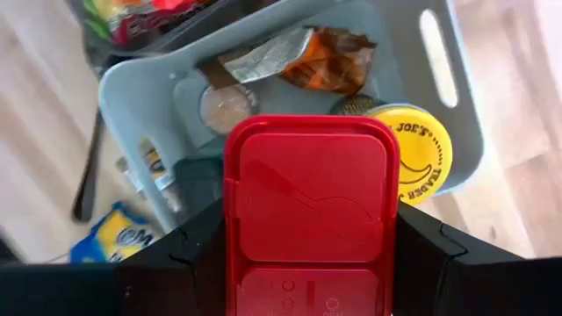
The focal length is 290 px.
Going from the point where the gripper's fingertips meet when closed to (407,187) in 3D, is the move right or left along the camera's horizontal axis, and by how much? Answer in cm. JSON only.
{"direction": "right", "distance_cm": 4.9}

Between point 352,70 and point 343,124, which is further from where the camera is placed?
point 352,70

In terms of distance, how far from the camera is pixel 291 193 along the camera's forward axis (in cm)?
7.5

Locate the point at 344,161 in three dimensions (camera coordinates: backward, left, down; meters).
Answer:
(-0.074, -0.017, 0.002)

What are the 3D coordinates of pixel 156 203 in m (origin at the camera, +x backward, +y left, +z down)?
(-0.177, 0.076, 0.030)

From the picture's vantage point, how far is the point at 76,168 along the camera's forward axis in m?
0.262

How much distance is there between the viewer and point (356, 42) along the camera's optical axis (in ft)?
0.608

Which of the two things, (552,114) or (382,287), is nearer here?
(382,287)

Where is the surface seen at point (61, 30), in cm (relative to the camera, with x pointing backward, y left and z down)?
(-23.3, 18.0, -10.3)

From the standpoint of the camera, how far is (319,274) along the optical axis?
7.6 centimetres

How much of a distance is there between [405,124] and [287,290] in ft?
0.285

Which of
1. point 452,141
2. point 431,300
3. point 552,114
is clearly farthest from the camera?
point 552,114

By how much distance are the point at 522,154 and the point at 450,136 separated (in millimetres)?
112

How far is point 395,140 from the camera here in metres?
0.074

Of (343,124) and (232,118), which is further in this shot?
(232,118)

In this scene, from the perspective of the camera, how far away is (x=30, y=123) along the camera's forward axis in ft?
0.835

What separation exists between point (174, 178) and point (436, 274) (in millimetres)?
141

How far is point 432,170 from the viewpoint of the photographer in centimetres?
12.9

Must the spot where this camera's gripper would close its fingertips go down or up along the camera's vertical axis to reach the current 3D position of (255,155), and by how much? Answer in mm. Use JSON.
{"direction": "up", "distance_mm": 18}

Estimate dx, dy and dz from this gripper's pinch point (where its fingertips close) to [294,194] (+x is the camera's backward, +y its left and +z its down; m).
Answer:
(0.035, 0.006, -0.008)

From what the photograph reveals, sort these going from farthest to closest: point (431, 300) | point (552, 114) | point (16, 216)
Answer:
point (16, 216), point (552, 114), point (431, 300)

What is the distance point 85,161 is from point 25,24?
0.398ft

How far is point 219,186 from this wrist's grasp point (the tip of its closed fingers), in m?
0.071

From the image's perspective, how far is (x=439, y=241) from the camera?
0.212ft

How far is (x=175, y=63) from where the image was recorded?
7.30 inches

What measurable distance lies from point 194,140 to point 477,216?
0.833 ft

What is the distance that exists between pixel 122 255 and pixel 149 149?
0.110 meters
